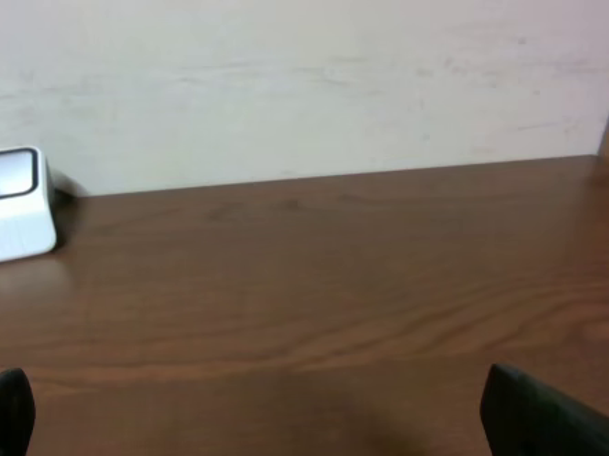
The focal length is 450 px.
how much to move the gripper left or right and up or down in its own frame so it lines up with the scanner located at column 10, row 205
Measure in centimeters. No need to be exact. 24 centimeters left, 8 centimeters down
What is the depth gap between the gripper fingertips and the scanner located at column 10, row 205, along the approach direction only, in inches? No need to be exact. 14 inches
